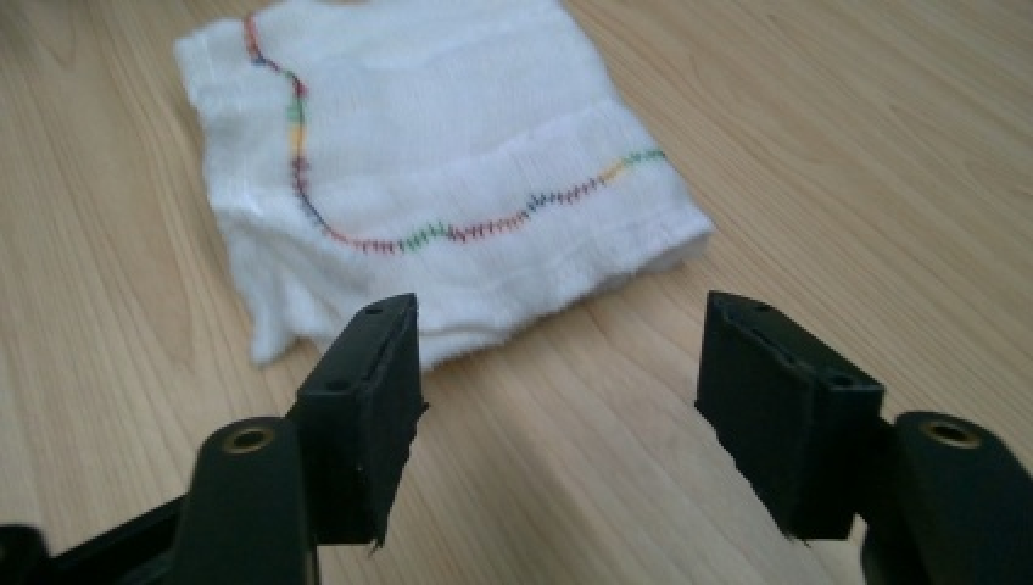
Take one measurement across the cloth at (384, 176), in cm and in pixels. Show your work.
True size ≈ 13.0 cm
Opposite edges: (218, 222), (629, 111)
Apparent size = √((629 − 218)² + (222 − 111)²) = 426 px
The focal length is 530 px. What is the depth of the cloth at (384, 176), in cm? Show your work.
Distance from the camera = focal length × true size / apparent size = 530 × 13.0 / 426 = 16.2 cm
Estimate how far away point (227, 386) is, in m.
0.144
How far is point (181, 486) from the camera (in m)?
0.131
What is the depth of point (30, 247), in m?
0.159
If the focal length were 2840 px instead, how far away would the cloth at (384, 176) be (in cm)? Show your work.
Distance from the camera = focal length × true size / apparent size = 2840 × 13.0 / 426 = 86.7 cm
